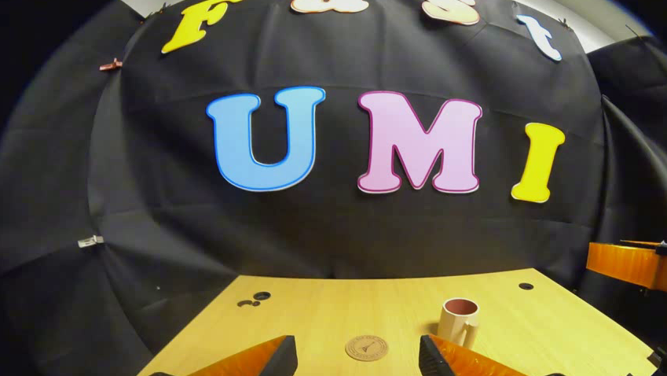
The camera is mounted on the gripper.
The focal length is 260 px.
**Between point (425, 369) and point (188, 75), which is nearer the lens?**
Point (425, 369).

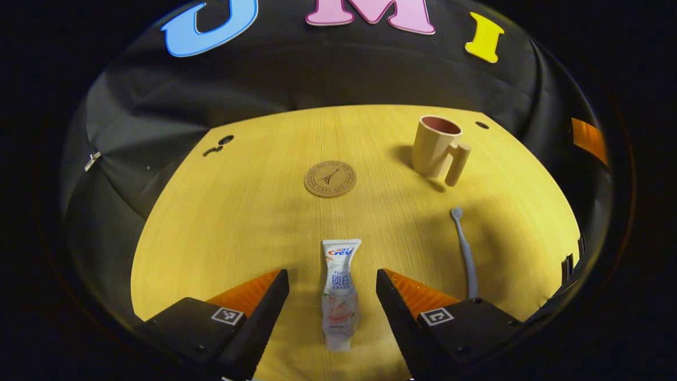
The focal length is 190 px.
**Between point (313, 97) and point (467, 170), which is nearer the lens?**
Point (467, 170).

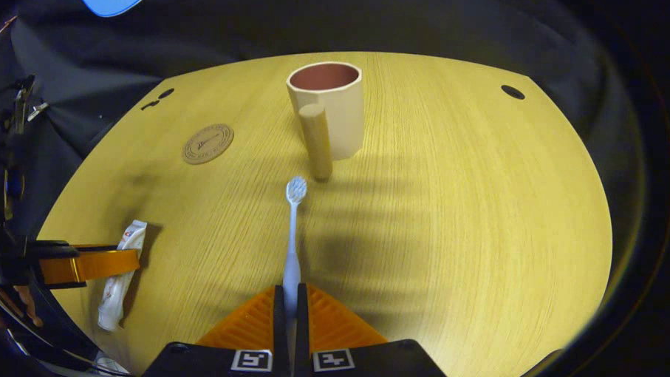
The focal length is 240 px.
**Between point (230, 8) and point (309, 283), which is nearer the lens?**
Point (309, 283).

